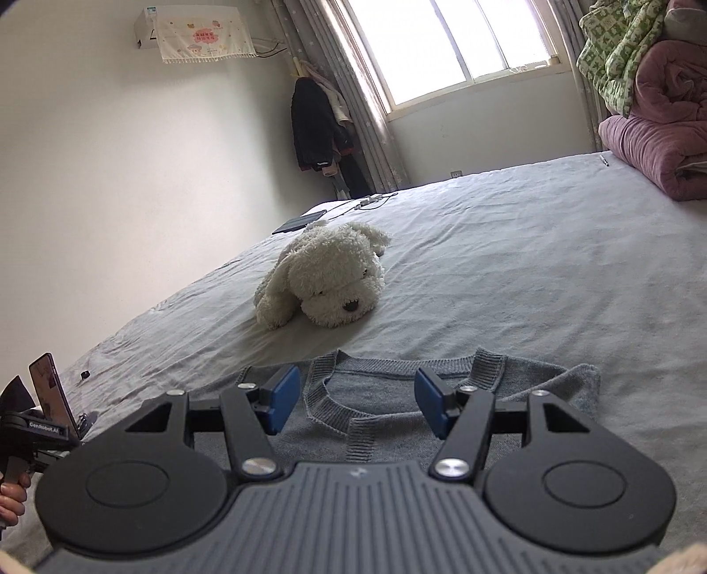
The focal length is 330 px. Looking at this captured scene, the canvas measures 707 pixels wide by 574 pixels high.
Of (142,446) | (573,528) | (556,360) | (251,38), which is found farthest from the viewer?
(251,38)

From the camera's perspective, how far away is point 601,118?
1.27 metres

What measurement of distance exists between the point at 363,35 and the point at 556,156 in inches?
68.45

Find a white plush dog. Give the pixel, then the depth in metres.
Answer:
(327, 277), 0.408 metres

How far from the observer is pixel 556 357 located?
0.22 metres

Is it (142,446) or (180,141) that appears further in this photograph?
(180,141)

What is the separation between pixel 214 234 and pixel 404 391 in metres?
1.92

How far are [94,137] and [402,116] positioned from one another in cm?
207.1

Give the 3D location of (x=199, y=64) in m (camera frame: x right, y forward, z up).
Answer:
(-1.089, 1.692, 1.598)

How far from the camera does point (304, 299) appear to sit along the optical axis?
0.45 metres

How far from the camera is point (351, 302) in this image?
1.372 feet

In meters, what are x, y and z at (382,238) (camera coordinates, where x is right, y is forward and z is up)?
(0.037, 0.457, 0.076)

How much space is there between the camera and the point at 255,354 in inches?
16.82

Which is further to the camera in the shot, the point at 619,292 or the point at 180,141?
the point at 180,141

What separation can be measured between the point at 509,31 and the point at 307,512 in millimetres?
2554

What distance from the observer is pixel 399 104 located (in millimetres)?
2214

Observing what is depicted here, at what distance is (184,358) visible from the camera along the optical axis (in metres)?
0.50

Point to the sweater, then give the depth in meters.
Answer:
[389,392], 0.267 meters

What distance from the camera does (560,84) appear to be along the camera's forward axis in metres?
1.43
